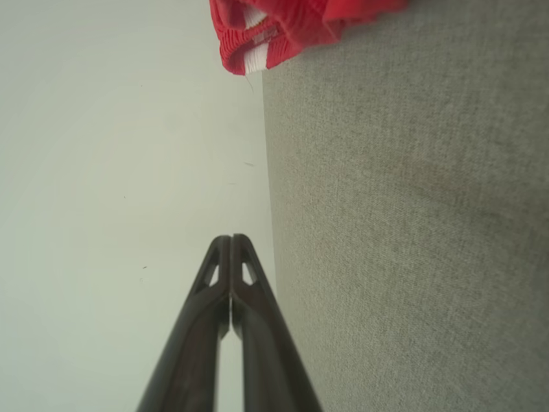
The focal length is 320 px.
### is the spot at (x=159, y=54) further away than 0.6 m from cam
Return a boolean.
False

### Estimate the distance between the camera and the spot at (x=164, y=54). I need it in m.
Around 0.421 m.

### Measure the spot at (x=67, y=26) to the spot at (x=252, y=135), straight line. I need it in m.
Around 0.285 m.

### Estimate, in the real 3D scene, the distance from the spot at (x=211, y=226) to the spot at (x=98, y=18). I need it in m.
Around 0.338 m.

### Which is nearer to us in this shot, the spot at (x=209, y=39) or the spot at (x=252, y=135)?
The spot at (x=209, y=39).

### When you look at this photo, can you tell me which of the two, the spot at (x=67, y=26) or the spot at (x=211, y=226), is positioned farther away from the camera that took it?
The spot at (x=211, y=226).

